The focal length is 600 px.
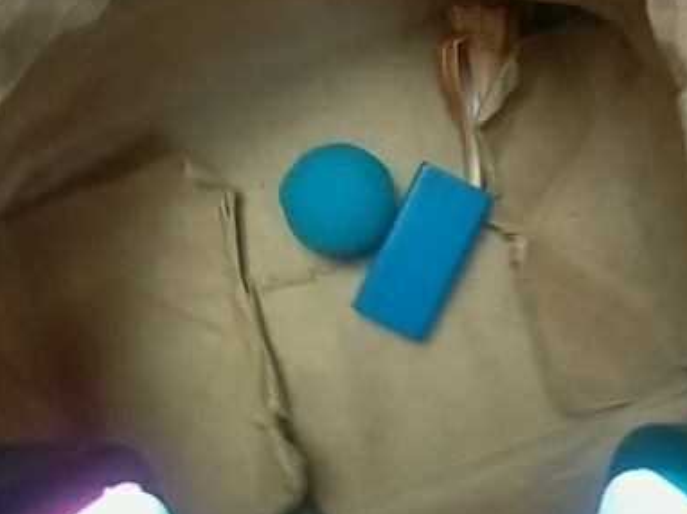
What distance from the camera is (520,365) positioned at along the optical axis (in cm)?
22.7

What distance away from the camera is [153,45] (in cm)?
21.5

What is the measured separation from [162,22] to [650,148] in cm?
18.5

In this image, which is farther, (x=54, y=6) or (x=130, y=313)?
(x=130, y=313)

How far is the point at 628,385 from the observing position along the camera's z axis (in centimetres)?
21.9

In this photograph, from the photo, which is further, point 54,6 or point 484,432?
point 484,432

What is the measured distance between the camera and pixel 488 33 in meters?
0.212

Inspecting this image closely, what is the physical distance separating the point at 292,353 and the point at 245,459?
43 mm

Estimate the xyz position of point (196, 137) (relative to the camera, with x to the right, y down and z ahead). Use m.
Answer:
(-0.059, -0.048, 0.240)

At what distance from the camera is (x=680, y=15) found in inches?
5.08

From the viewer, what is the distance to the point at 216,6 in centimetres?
21.0

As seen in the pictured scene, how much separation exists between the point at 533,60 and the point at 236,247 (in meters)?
0.136

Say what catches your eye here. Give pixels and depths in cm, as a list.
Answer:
- blue block (425, 254): 21.8 cm
- brown paper bag (684, 105): 13.6 cm
- round teal ball (337, 198): 21.4 cm

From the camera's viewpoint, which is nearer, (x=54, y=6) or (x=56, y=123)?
(x=54, y=6)

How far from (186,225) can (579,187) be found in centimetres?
15.6

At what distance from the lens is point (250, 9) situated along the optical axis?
21.8cm

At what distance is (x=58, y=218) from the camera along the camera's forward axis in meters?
0.238

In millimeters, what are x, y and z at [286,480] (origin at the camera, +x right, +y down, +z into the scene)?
(-20, 80, 209)
